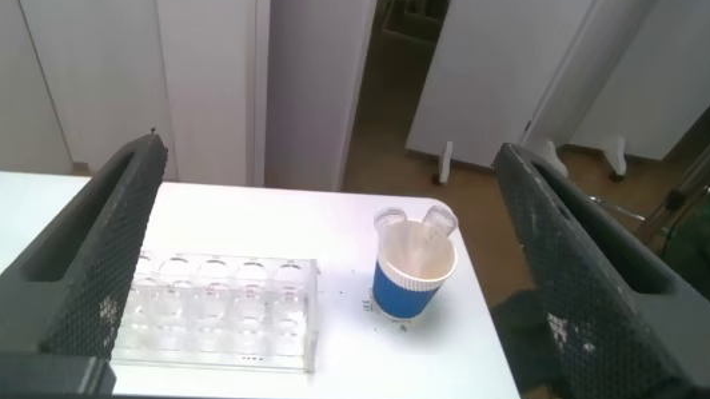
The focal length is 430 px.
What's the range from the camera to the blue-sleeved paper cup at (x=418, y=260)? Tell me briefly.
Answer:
In camera coordinates, the blue-sleeved paper cup at (x=418, y=260) has a depth of 43.0 centimetres.
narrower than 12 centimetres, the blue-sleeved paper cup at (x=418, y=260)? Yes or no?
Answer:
yes
